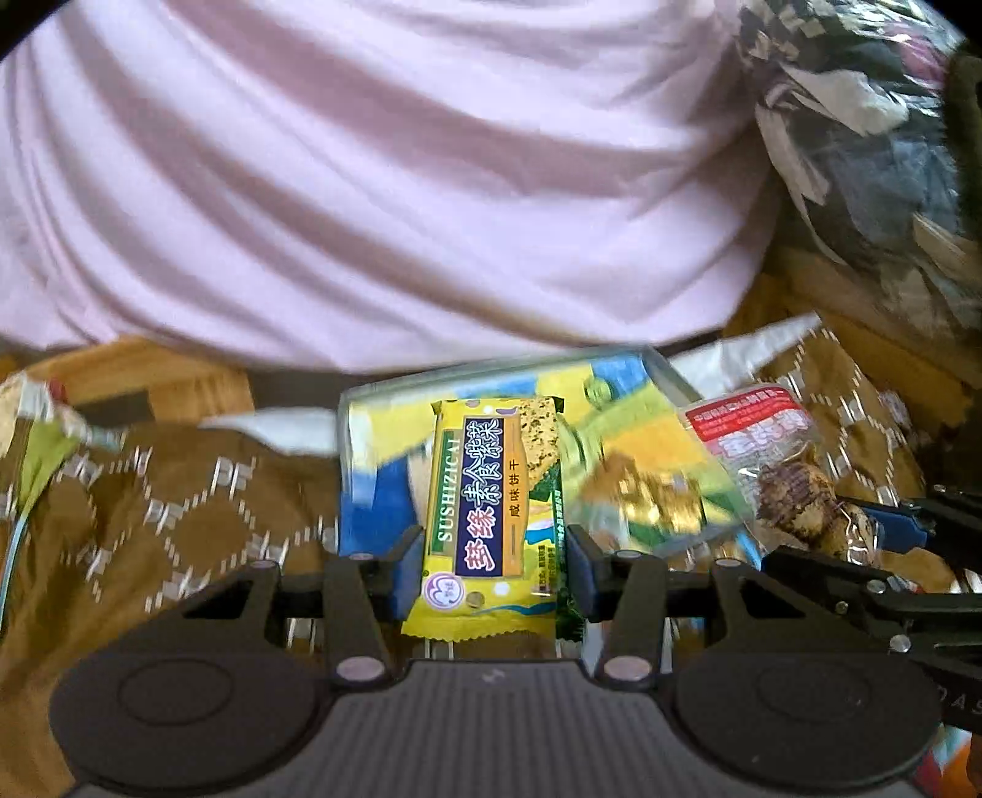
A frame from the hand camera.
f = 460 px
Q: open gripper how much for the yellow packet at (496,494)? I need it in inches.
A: 1.9 in
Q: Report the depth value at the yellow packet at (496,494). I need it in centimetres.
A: 16.3 cm
